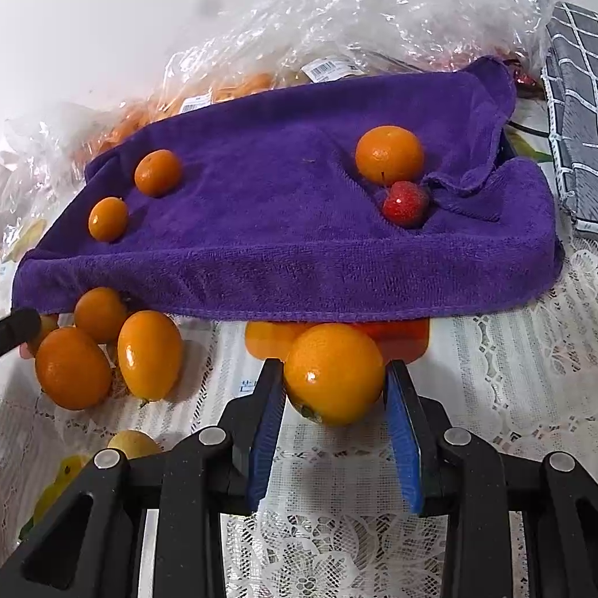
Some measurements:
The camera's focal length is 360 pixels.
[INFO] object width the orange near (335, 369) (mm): 32
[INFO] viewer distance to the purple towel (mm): 201
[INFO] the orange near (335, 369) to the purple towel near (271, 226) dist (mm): 117
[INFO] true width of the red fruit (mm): 20
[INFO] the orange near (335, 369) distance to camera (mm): 106
